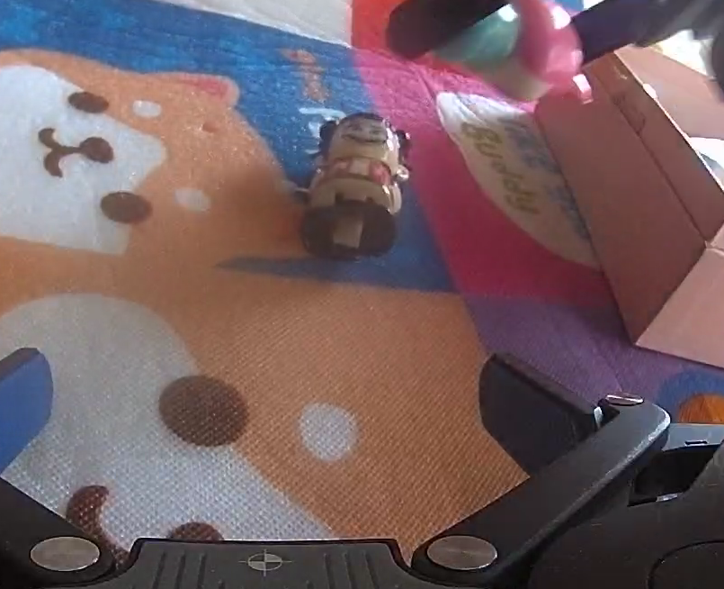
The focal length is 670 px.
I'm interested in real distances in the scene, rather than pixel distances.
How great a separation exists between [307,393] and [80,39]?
7.86 inches

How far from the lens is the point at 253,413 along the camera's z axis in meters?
0.169

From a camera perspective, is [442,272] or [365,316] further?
[442,272]

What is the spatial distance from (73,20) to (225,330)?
0.191 meters

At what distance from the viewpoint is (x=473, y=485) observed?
177 mm

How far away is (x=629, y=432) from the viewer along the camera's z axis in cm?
9.2

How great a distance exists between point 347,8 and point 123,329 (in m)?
0.271

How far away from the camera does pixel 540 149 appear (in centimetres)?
35.6

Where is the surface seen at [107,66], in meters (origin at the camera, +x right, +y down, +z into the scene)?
(-0.109, -0.097, 0.262)

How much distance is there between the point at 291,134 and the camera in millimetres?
275

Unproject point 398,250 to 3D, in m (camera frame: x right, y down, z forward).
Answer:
(0.013, -0.015, 0.242)

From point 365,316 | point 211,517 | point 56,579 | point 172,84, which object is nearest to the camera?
point 56,579

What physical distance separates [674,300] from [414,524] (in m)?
0.134

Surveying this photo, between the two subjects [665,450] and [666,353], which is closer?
[665,450]

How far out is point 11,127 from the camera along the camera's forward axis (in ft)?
0.687

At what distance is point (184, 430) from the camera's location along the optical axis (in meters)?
0.157

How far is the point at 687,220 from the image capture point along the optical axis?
0.231m

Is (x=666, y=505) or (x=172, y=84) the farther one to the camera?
(x=172, y=84)

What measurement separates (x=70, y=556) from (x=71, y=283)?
0.127 m

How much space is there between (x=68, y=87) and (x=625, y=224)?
0.239m

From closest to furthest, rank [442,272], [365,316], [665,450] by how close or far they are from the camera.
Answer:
[665,450] < [365,316] < [442,272]

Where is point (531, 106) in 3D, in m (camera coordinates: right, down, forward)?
(0.108, -0.113, 0.401)

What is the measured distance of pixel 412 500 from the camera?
167 mm
